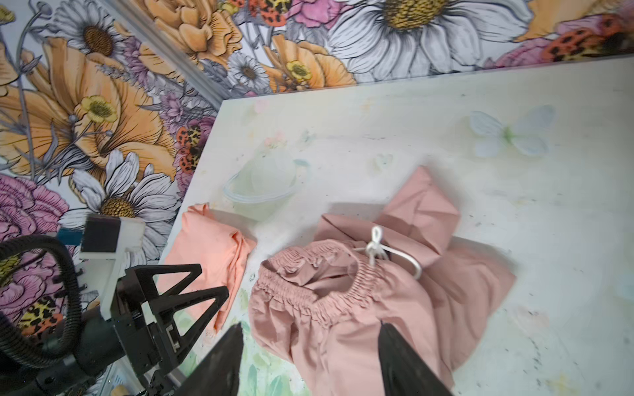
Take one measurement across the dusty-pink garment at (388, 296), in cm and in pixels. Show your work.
Real span: about 31.5 cm
Edge pixels: (299, 372), (459, 238)
Apparent span = sqrt((459 - 299)^2 + (372 - 238)^2) = 209 px
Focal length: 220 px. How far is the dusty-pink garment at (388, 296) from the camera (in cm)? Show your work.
Depth = focal length * real span / apparent span = 220 * 31.5 / 209 = 33.2 cm
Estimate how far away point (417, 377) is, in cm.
6.4
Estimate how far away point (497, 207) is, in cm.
32.9
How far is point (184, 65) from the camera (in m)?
0.663
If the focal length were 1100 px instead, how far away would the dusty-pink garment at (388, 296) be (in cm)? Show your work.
Depth = focal length * real span / apparent span = 1100 * 31.5 / 209 = 165.8 cm
